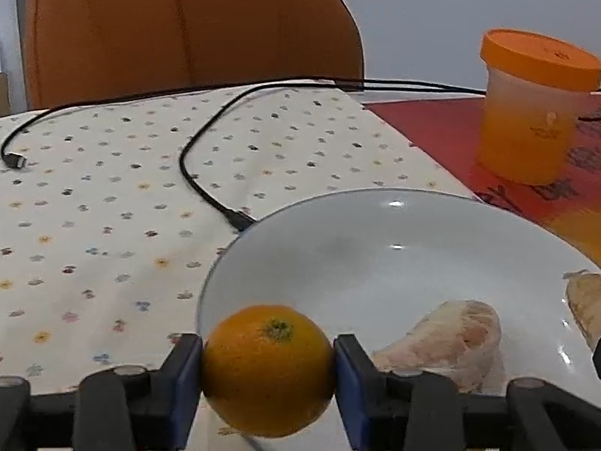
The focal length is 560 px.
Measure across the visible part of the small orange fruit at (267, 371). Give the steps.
True span ≈ 3.3 cm
Endpoints: (267, 305), (267, 437)
Span in the image = 437 - 305 = 132 px
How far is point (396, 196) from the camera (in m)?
0.302
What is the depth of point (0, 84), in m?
1.427
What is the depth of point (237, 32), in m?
0.692
